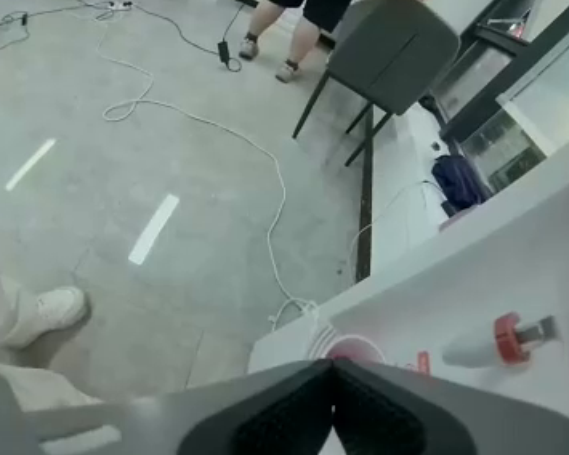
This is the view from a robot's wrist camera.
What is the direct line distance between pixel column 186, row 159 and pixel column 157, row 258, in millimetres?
Roughly 412 millimetres in a straight line.
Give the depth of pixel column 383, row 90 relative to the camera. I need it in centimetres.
85.4 centimetres.
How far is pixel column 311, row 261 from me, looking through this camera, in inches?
35.1 inches.
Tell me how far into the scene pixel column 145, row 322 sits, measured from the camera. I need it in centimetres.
Roughly 59.8 centimetres from the viewpoint.
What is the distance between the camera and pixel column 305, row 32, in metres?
Its depth is about 1.282 metres.
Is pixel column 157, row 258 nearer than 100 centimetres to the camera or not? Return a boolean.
true
